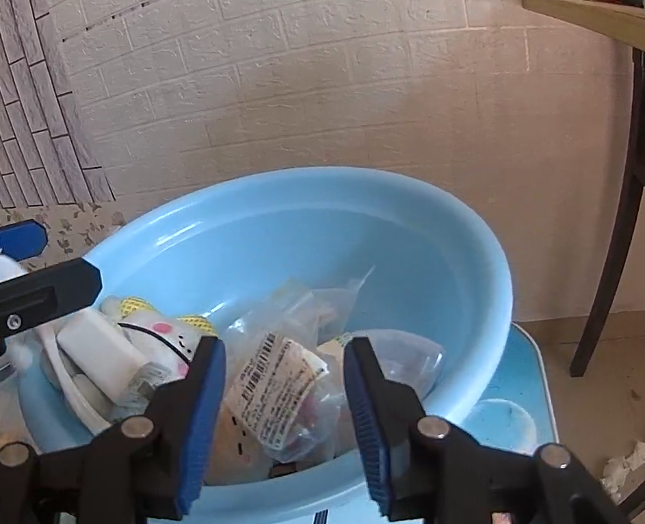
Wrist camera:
what's the real distance the light blue basin at x=427, y=249 to the small picture-printed table at x=522, y=413
(in cm) Answer in a sentence.
It comes to 11.3cm.
how far away is the barcoded packet at x=283, y=386 from the spot at x=38, y=210
(in cm) Answer in a sentence.
I'd say 116.5cm.
So how far away from us is the barcoded packet at x=283, y=386 in this picture? (in cm) Tell me briefly.
Close to 14.6cm.
Camera-wise, the small picture-printed table at x=522, y=413 or the spot at x=38, y=210, which is closer? Answer in a sentence.
It looks like the small picture-printed table at x=522, y=413 is nearer.
Kindly provide the distance between the spot at x=465, y=209 and the white charger block at x=98, y=348. (in cm) Answer in a sentence.
My estimate is 19.7cm.
Camera-to-light blue basin at x=427, y=249 range? (in cm) Tell me briefly.
About 24.1cm.
